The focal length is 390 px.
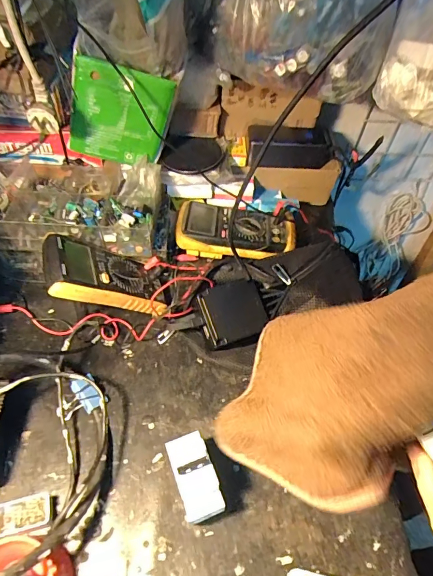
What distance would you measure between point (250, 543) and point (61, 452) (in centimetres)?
22.9

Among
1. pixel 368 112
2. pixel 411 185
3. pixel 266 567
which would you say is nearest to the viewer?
pixel 266 567

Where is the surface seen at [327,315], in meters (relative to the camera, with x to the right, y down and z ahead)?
(0.085, 0.021, 0.294)

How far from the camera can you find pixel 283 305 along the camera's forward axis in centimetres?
52.3

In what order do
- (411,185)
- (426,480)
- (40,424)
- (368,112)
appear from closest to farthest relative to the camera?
(426,480), (40,424), (368,112), (411,185)

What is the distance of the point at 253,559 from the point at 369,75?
574mm

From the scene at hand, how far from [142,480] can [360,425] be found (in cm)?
28.9

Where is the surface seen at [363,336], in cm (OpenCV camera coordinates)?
(9.5, 3.1, 24.8)

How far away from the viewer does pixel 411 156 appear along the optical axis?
80.5 centimetres

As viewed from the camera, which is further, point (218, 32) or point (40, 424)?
point (218, 32)

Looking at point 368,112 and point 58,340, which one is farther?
point 368,112

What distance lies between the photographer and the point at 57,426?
46.3 cm

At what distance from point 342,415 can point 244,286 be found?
0.290 meters

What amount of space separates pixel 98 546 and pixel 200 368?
21.9 cm

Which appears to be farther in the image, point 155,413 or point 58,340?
point 58,340

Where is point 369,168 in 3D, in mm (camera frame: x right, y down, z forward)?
(322, -253, 811)

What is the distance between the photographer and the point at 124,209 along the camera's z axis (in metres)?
0.546

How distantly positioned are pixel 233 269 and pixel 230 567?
34.0cm

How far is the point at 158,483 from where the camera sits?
424 millimetres

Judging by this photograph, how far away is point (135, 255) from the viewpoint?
556mm

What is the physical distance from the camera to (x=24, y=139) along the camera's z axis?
1.980ft

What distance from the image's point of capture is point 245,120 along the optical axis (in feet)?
2.136

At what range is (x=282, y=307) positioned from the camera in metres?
0.522
